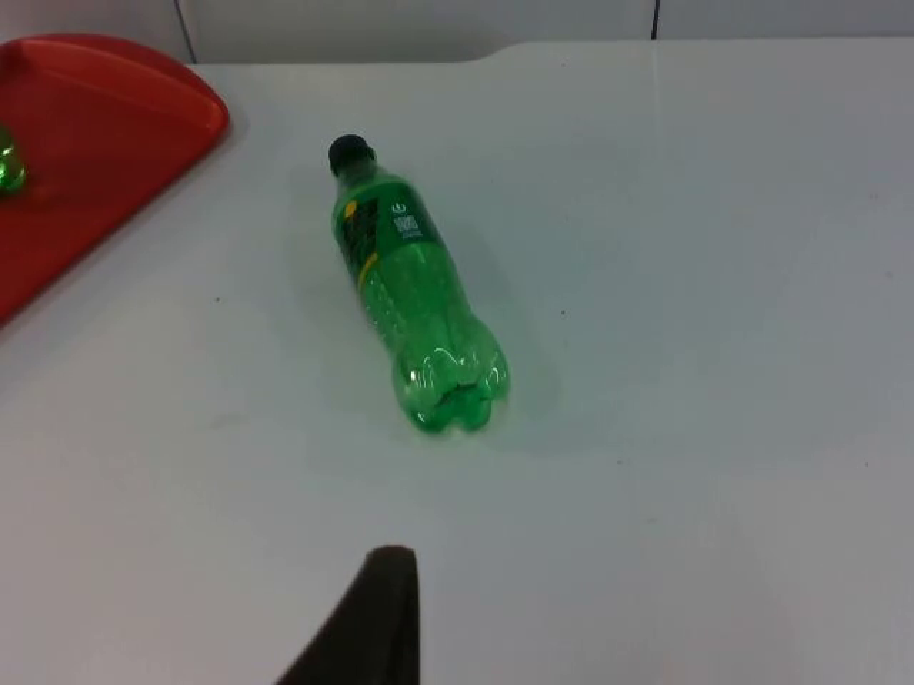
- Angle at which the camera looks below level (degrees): 48
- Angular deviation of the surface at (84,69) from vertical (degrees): 24
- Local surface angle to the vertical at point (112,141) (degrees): 89
